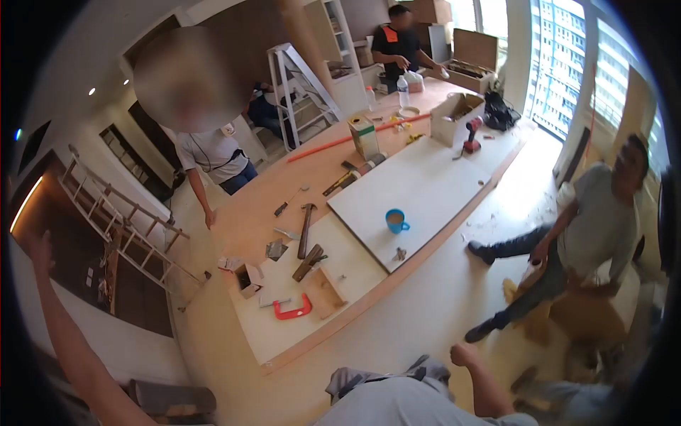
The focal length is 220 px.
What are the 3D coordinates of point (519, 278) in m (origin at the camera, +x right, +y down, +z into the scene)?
(1.495, 0.486, 1.345)

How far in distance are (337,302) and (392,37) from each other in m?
2.11

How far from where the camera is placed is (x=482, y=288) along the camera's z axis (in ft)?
4.69

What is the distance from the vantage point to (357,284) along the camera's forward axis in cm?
86.6

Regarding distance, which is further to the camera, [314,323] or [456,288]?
[456,288]

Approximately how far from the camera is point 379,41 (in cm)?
153.6

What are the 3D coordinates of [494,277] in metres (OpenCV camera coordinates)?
(1.216, 0.452, 1.388)

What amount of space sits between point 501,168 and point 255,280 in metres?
1.49

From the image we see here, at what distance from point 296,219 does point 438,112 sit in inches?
40.31

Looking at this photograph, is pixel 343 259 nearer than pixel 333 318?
No

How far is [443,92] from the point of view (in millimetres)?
1540

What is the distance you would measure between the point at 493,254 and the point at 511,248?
0.21 m

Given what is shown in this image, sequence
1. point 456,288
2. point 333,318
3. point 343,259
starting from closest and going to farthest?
point 333,318 → point 343,259 → point 456,288

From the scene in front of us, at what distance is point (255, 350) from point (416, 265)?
82.0 cm

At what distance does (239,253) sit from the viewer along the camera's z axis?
3.859 ft

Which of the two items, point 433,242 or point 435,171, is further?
point 435,171

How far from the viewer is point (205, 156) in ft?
4.21

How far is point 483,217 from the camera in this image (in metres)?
1.66

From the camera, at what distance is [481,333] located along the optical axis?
1.15m

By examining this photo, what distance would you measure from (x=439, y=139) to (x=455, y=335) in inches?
57.04

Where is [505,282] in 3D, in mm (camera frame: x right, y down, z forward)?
(1242, 472, 1264)

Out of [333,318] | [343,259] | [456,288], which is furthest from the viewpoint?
[456,288]

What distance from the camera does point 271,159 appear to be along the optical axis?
3177mm
